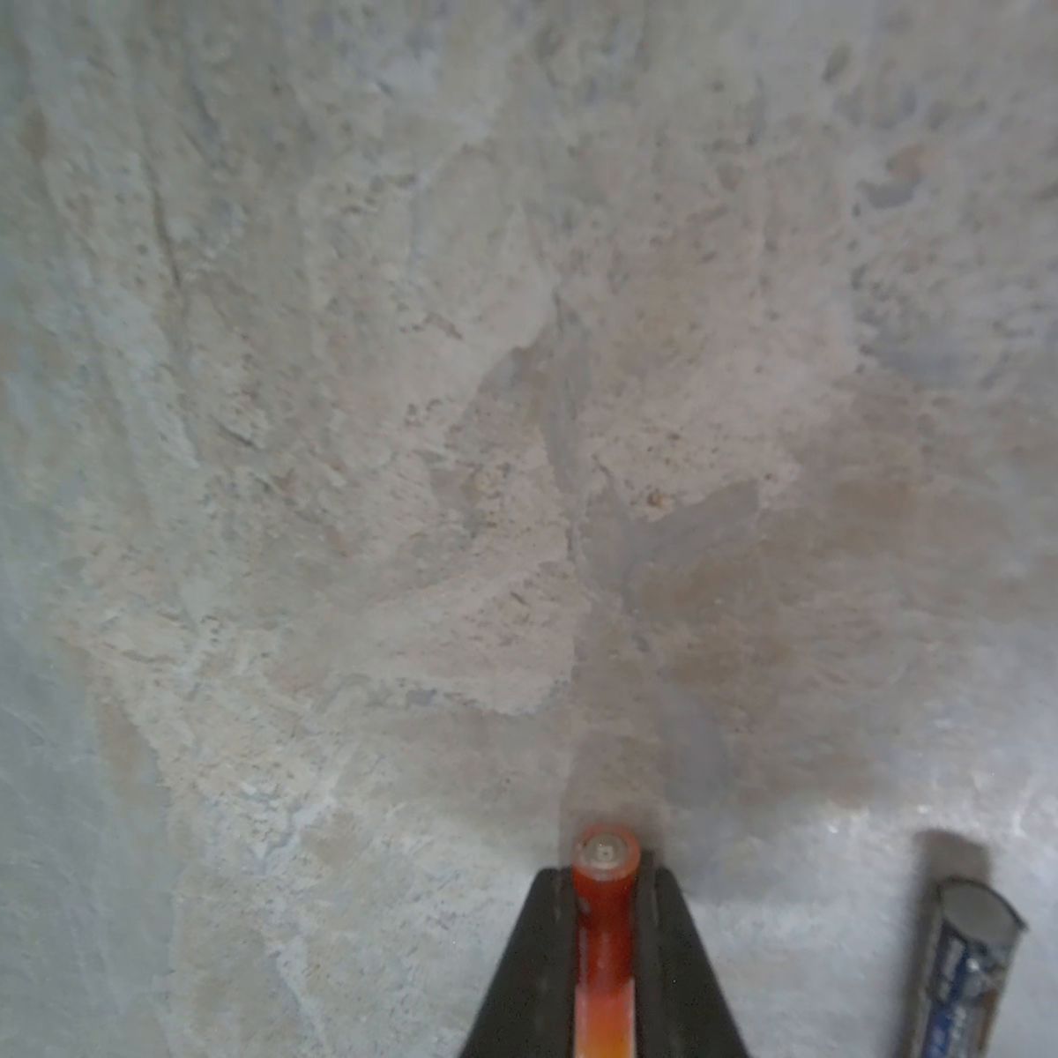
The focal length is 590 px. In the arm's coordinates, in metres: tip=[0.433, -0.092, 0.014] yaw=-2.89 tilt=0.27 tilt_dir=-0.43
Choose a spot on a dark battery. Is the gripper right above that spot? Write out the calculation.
Dark battery: pixel (972, 920)
Going straight down, the gripper lands at: (616, 882)
Error right in the picture ≈ 0.050 m
Error up in the picture ≈ 0.007 m (measured parallel to the ground, though from here the point appears below the landing spot)
Picture right, in the arm's axes = (cos(yaw), sin(yaw)) = (cos(-2.89), sin(-2.89)) = (-0.969, -0.249)
Picture up, in the arm's axes = (-sin(yaw), cos(yaw)) = (0.249, -0.969)
Move = error right * picture right + error up * picture up = 0.050 * (-0.969, -0.249) + 0.007 * (0.249, -0.969) = (-0.047, -0.019) m
New position = tip + move = (0.433, -0.092) + (-0.047, -0.019) = (0.386, -0.111) m
Length of the move = sqrt((-0.047)^2 + (-0.019)^2) = 0.051 m
Lined up (within 0.02 m)? 0.051 >= 0.02, so no
